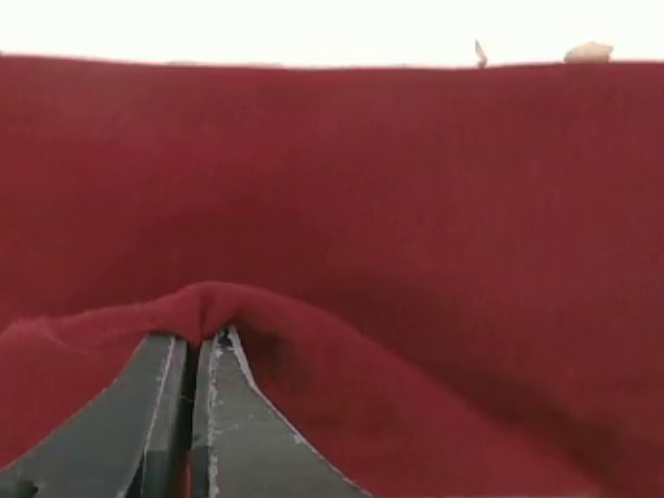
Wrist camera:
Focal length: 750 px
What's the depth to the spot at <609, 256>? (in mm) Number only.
233
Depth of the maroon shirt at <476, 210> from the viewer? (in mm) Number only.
234
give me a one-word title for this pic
Fabric
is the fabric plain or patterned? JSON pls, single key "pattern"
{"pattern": "plain"}
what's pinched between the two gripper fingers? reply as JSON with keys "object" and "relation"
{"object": "red cloth", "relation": "between the gripper fingers"}
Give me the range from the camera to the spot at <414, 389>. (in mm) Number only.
224
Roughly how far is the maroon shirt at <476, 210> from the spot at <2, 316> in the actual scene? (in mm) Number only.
158
